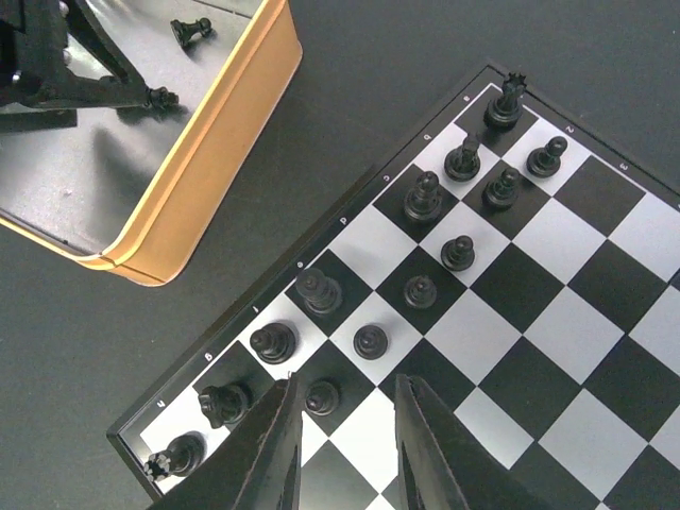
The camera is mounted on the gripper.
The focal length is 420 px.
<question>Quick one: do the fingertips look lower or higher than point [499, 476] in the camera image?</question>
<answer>Higher.</answer>
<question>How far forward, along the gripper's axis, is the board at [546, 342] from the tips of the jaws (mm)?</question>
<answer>81 mm.</answer>
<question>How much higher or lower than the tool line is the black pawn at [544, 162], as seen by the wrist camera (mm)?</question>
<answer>25 mm up.</answer>
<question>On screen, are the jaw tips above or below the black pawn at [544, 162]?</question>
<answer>Below.</answer>
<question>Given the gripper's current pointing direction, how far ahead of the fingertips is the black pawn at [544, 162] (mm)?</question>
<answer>131 mm.</answer>
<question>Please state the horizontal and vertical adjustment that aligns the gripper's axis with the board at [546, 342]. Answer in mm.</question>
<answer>91 mm to the right / 45 mm down.</answer>
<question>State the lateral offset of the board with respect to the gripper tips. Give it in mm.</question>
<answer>91 mm to the right.</answer>
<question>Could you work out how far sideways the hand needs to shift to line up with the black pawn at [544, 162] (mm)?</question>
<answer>96 mm to the right.</answer>
